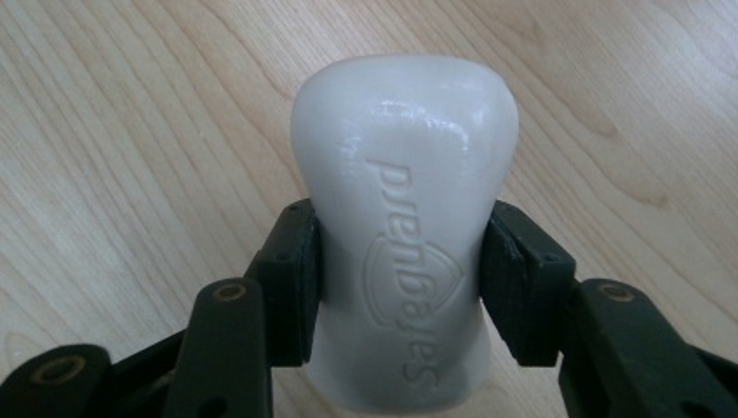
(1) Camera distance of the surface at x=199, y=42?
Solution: 14.3 cm
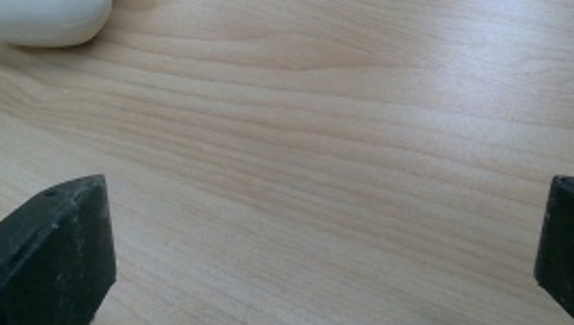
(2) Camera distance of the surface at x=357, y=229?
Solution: 13.3 cm
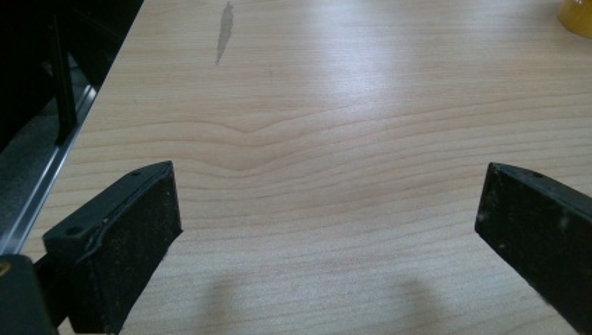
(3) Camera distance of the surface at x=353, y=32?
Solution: 24.7 cm
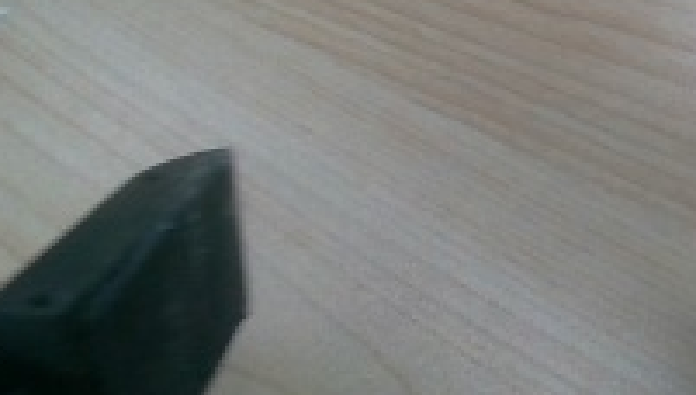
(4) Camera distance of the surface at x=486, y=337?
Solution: 11.6 cm
